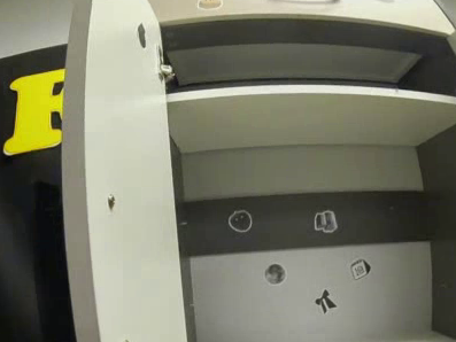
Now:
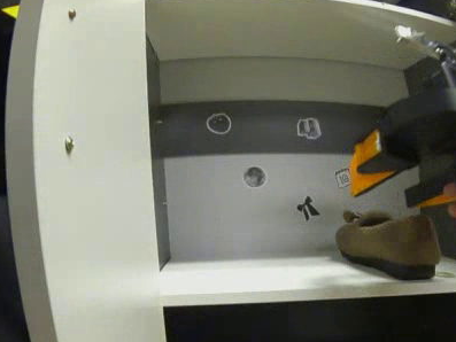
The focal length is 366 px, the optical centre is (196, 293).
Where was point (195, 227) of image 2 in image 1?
[221, 328]
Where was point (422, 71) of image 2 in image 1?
[434, 149]
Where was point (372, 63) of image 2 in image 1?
[386, 144]
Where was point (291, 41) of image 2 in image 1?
[306, 135]
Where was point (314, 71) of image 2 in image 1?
[328, 160]
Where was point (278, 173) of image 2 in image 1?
[297, 269]
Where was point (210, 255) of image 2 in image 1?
out of view
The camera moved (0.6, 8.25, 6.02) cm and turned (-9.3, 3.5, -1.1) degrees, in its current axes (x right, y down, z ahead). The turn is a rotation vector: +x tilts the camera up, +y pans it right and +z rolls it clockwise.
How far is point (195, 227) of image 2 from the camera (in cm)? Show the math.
Same point in image 1: (221, 328)
Lens distortion: too large to triangulate
Depth ≈ 65.2 cm
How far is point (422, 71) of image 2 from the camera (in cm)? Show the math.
Same point in image 1: (434, 149)
Lens distortion: too large to triangulate
Depth ≈ 46.8 cm
